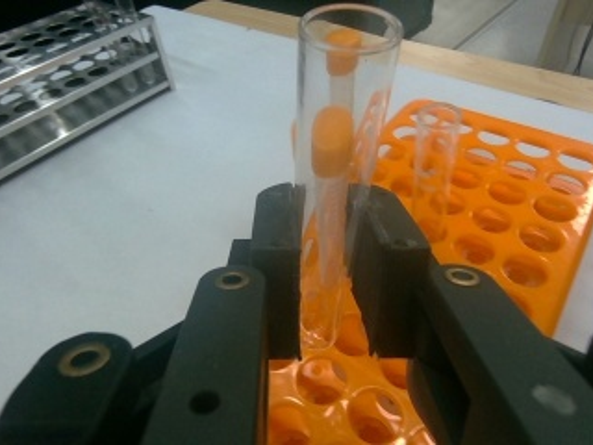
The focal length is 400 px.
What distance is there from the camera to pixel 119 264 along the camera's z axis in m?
0.26

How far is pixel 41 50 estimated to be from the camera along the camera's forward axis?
327 millimetres

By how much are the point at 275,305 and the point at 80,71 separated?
36.5cm

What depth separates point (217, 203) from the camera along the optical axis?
29.2cm

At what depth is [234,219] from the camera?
0.916ft

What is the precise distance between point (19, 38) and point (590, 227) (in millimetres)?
446

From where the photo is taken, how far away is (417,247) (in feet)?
0.25

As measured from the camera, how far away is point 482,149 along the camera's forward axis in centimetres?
23.4

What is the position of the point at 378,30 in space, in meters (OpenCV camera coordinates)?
(0.015, -0.035, 0.072)

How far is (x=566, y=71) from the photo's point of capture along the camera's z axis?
1364mm

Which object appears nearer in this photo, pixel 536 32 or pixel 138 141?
pixel 138 141

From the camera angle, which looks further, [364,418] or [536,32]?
[536,32]

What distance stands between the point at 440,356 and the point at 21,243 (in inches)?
11.85

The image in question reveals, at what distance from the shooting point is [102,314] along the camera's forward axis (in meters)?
0.23

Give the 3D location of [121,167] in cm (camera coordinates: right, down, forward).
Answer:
(-14.4, -4.5, 33.0)

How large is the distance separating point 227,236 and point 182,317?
0.06 meters

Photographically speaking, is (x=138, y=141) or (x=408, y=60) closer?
(x=138, y=141)

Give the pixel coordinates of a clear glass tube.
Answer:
(332, 177)
